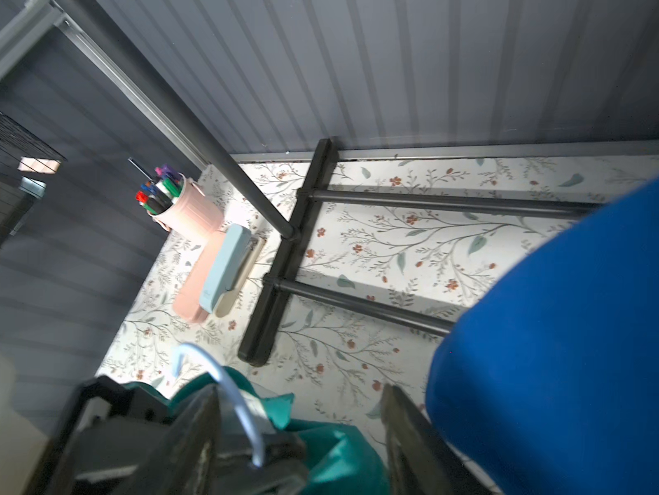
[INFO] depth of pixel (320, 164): 49.9 centimetres
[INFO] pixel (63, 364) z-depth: 51.4 centimetres
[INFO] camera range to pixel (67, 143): 47.6 centimetres
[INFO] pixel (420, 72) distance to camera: 39.5 centimetres
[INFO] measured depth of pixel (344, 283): 42.4 centimetres
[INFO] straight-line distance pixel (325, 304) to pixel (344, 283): 4.1 centimetres
